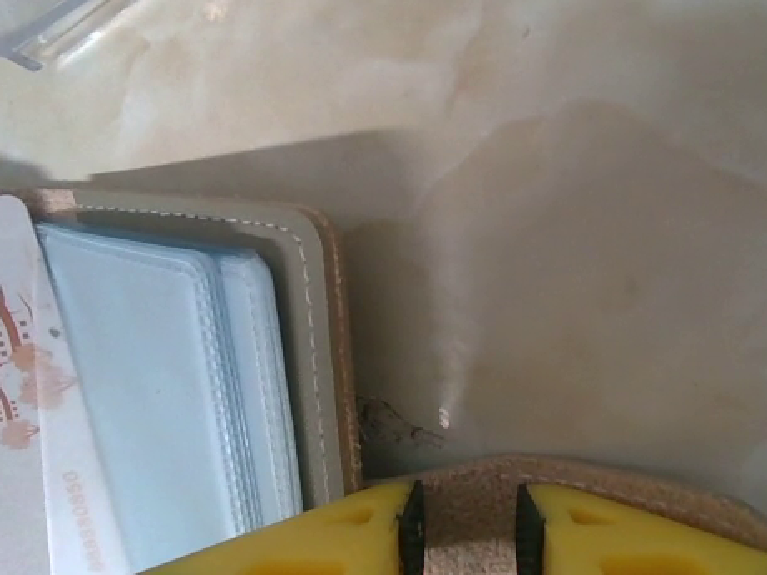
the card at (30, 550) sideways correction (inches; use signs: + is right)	-3.1
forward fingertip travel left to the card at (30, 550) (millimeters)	15
